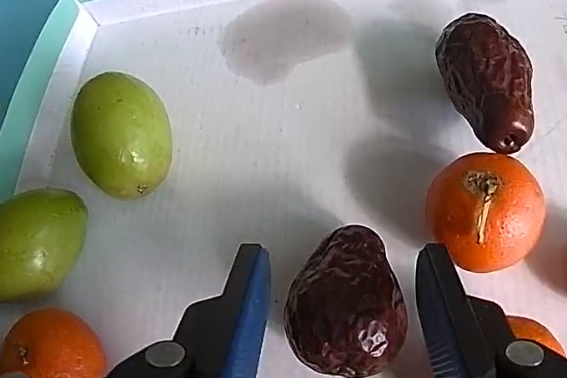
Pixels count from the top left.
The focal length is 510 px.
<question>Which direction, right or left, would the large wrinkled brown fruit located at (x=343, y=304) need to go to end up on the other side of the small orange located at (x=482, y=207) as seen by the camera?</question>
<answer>right</answer>
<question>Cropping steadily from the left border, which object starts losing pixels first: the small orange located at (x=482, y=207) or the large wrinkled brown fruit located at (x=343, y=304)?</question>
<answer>the large wrinkled brown fruit</answer>
